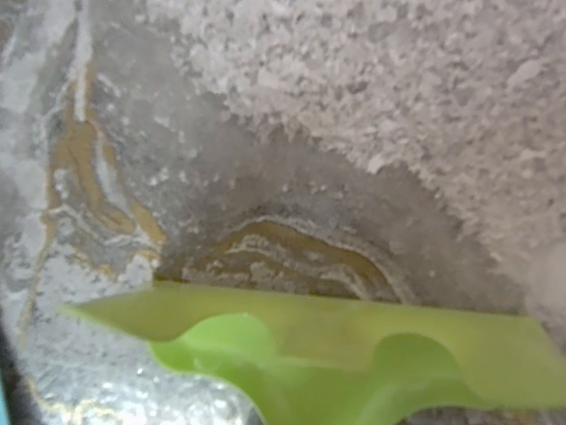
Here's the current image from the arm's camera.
The spot at (175, 364) is how far from the camera (centimeters)? Answer in JSON.
Answer: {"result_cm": 10.1}
what is distance between the spot at (338, 255) and the spot at (175, 364)
Give it in centimeters. Answer in JSON.
Answer: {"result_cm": 4.1}
How long would a straight line from the spot at (325, 269) to the spot at (9, 85) be (centimeters)? Answer in JSON.
Answer: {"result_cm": 7.4}
Tell me the distance between the camera and the spot at (448, 262). Give it in centimeters. Answer in JSON.
Answer: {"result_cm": 8.9}
